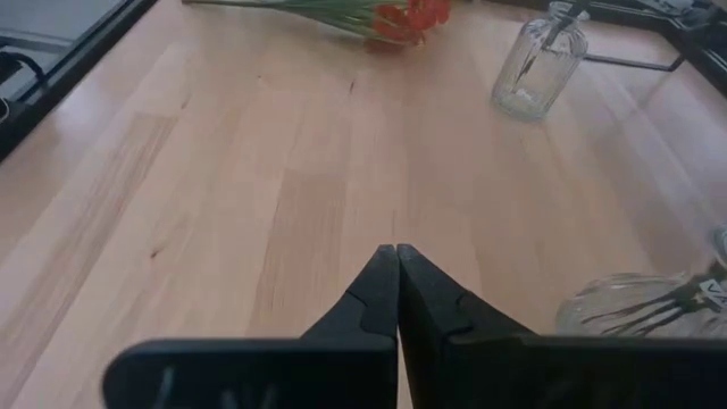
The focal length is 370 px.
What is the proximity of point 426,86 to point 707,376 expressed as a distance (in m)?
0.369

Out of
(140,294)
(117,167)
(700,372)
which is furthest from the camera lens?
(117,167)

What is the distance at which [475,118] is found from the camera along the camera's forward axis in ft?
1.162

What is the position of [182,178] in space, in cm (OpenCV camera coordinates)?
(-12.6, -1.7, 25.6)

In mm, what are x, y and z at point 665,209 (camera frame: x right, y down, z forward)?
(260, 5, 310)

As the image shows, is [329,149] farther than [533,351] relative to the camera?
Yes

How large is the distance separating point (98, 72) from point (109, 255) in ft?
0.647

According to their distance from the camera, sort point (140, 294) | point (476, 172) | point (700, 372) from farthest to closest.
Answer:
point (476, 172)
point (140, 294)
point (700, 372)

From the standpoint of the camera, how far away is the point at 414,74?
1.270 feet

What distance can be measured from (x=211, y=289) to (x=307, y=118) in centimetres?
16.7

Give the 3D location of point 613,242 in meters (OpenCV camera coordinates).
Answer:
(0.193, 0.030, 0.277)

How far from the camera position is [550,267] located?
0.834ft

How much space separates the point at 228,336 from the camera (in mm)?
195

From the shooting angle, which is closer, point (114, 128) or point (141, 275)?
point (141, 275)

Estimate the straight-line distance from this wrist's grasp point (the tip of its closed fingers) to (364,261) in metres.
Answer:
0.128

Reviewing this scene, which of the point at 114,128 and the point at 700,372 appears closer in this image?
the point at 700,372

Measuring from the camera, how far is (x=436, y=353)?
0.067m

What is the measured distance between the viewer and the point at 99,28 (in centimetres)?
35.3

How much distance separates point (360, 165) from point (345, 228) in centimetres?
6.3

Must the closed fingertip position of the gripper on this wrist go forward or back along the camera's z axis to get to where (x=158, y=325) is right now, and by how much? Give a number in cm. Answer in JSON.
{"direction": "forward", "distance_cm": 8.4}

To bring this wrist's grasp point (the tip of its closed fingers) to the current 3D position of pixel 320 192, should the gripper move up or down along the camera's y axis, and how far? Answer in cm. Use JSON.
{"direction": "up", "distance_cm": 2.6}

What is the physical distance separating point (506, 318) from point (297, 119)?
0.277 meters

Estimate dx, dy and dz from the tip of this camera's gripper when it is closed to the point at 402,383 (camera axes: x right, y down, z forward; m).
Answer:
(0.011, 0.077, 0.083)

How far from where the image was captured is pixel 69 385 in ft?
0.559

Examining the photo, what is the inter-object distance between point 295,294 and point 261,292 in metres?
0.020

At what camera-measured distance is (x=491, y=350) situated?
0.048 meters

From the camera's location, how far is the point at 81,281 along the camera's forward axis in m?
0.201
